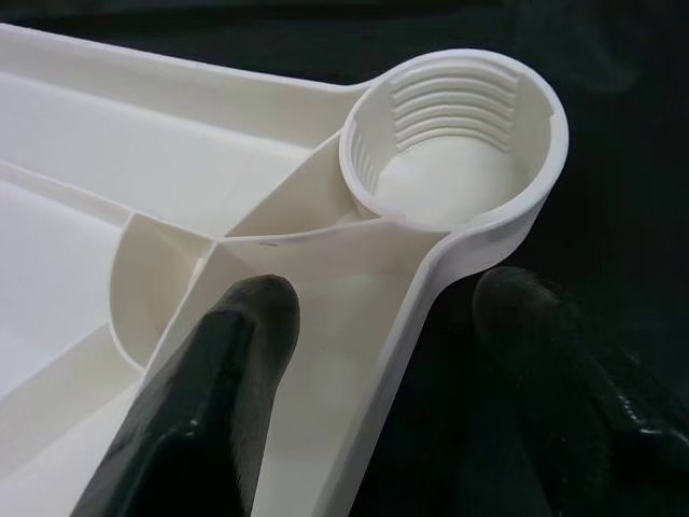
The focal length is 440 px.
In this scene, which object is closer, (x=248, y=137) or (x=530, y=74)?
(x=530, y=74)

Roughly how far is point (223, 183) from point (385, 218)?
7.9 cm

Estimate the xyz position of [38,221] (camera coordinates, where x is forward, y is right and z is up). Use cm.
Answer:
(17.9, -13.0, 1.4)

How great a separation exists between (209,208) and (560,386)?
13.2 cm

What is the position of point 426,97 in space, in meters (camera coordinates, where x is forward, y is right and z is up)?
(0.135, 0.022, 0.048)

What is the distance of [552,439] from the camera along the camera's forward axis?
71 mm

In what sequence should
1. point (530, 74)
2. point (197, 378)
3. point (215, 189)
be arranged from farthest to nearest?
point (215, 189), point (530, 74), point (197, 378)

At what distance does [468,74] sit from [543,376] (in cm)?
9.0

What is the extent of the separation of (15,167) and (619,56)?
8.95 inches

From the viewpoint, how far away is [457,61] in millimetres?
125

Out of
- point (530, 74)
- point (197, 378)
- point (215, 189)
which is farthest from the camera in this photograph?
point (215, 189)

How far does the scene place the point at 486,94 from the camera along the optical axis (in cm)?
12.9

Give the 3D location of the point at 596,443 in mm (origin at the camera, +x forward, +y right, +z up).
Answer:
(60, 33, -26)

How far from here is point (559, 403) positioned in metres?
0.07

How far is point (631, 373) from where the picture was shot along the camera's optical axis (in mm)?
61

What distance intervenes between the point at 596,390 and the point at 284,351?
0.190 ft

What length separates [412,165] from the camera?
0.468 feet

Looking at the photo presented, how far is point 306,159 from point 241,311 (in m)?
0.07

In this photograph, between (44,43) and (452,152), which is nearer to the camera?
(452,152)

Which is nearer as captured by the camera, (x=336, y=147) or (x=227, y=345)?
(x=227, y=345)

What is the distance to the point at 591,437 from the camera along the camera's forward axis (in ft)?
0.20

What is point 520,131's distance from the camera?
128mm

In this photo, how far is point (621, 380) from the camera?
6.0 centimetres
